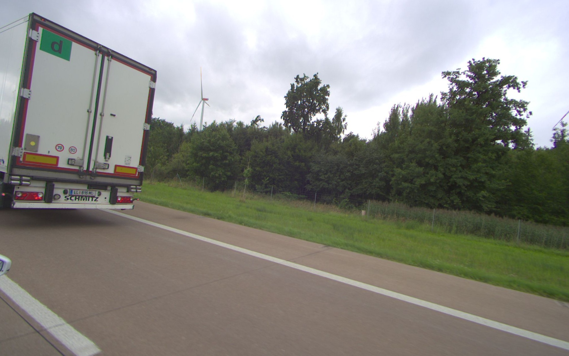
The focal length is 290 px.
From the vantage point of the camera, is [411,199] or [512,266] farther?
[411,199]

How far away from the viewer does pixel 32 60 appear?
511 centimetres

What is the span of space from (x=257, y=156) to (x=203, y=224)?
31492 mm

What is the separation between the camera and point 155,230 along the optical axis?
23.7ft

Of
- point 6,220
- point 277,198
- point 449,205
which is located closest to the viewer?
point 6,220

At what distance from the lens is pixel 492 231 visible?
23124mm

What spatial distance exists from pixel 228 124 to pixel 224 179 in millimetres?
32281

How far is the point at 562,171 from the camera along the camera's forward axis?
103ft

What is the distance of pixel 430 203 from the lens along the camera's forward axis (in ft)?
100

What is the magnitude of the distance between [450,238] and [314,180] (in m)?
21.4

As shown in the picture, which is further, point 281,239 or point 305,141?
point 305,141

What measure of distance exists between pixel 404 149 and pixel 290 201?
1462cm

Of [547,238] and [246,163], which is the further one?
[246,163]

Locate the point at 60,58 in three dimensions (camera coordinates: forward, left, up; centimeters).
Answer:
(492, 379, 206)

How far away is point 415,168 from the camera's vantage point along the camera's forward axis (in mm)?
30204

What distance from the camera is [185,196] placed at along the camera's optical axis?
24.2m

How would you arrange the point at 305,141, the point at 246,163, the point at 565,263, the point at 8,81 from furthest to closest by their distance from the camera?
the point at 305,141 > the point at 246,163 > the point at 565,263 > the point at 8,81

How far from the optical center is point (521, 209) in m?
30.7

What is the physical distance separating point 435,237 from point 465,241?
176 centimetres

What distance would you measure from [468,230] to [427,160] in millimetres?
9527

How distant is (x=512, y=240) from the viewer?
19.5 metres

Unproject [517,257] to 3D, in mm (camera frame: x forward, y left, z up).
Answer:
(13784, -10906, -3254)

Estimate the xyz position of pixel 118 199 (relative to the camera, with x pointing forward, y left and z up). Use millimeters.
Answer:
(6101, 3488, -270)
